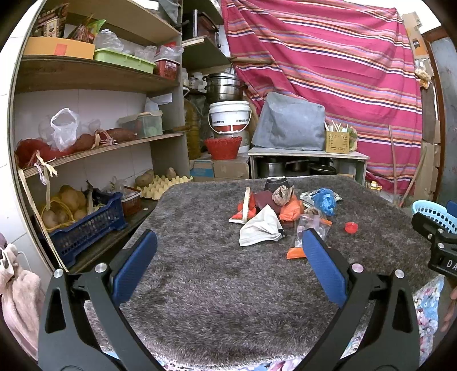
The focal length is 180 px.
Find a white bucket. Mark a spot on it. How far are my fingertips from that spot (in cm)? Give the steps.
Where the fingertips would meet: at (228, 228), depth ~ 13.1 cm
White bucket: at (230, 118), depth ~ 114.7 cm
Forward = object depth - fingertip depth = 114.7 - 13.1 = 101.6 cm
Right of the fingertips ~ 1.7 cm
Down from the fingertips ~ -47.0 cm
Total distance = sqrt(forward**2 + right**2 + down**2) = sqrt(101.6**2 + 1.7**2 + (-47.0)**2) = 112.0 cm
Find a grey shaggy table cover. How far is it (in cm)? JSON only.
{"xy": [211, 302], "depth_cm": 20.2}
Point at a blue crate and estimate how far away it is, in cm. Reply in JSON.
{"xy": [107, 215], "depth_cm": 48.1}
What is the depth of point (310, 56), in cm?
101.3
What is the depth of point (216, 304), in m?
0.197
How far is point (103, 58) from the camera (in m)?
0.375
